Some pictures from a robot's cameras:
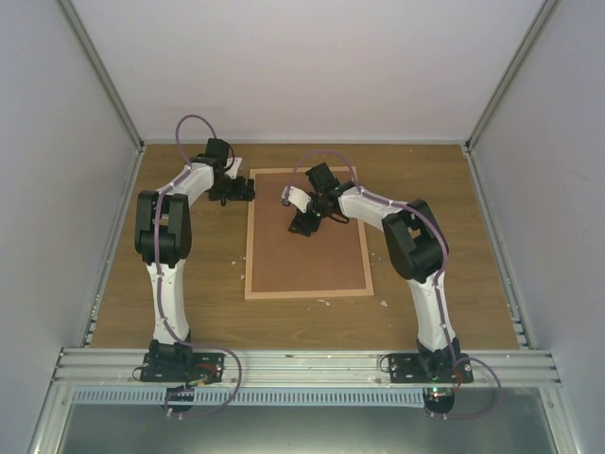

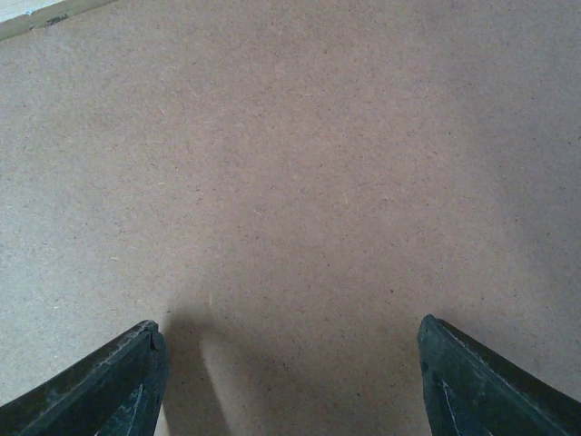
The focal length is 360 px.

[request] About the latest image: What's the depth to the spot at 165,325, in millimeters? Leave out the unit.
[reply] 111
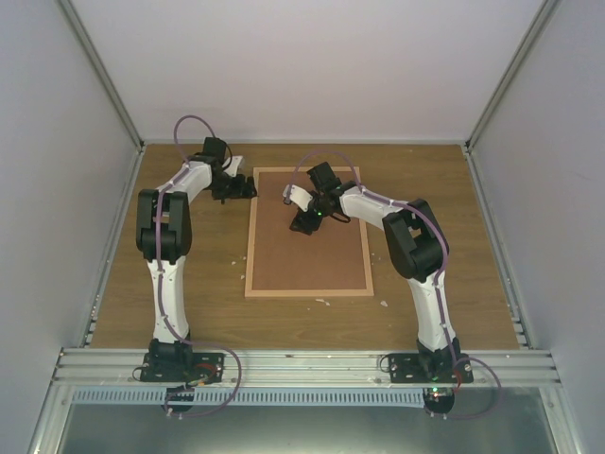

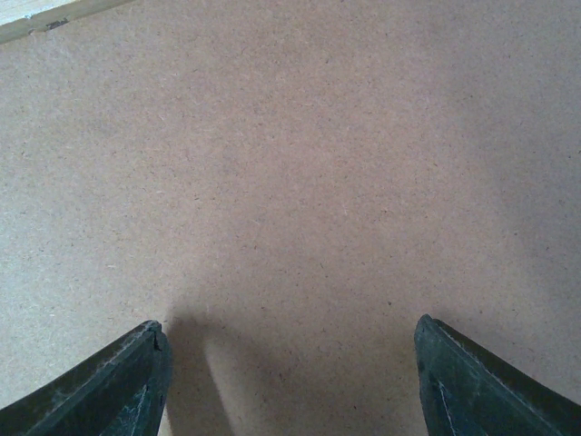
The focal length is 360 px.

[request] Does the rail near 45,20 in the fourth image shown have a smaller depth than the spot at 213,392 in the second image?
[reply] no
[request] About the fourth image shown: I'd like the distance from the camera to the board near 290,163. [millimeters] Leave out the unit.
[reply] 126
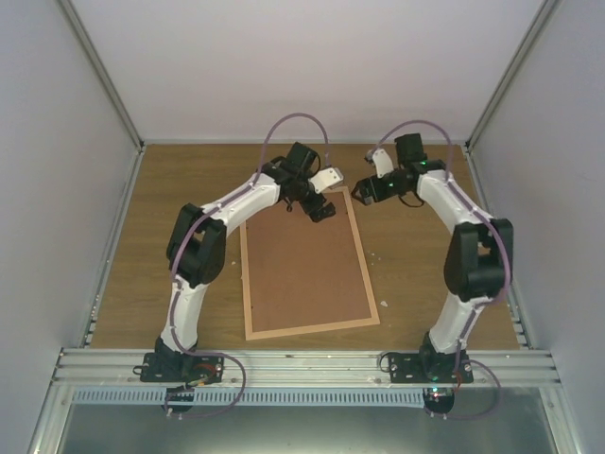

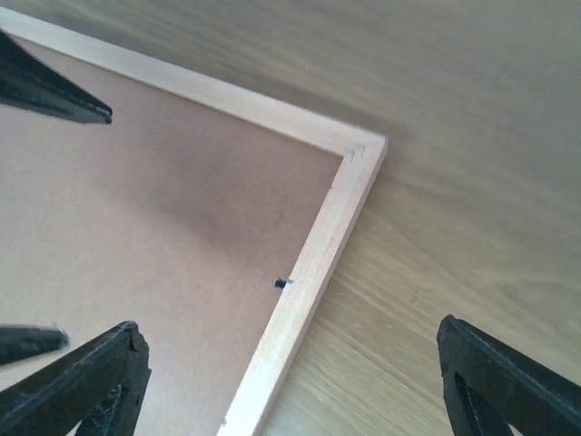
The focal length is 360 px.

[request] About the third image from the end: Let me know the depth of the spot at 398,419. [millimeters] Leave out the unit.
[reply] 111
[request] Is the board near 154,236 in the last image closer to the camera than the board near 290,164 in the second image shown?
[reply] no
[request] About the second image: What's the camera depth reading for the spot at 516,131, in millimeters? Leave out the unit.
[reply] 124
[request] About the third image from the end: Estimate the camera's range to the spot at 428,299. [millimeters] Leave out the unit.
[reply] 118
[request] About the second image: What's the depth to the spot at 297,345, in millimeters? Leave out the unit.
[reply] 110
